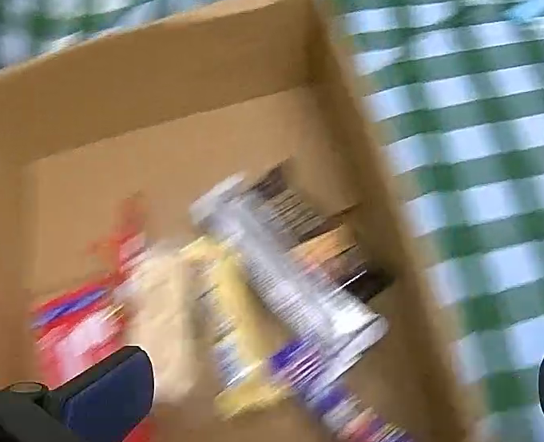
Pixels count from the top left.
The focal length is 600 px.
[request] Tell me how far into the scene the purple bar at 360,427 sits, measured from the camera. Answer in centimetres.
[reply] Approximately 29.5 cm
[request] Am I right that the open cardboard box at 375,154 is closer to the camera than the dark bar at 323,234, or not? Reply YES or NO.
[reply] YES
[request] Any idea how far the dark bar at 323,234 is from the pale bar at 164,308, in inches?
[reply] Approximately 4.4 in
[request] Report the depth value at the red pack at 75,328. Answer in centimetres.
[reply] Approximately 38.9 cm
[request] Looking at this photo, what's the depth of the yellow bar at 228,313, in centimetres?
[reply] Approximately 35.8 cm
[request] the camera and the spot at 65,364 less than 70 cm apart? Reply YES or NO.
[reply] YES
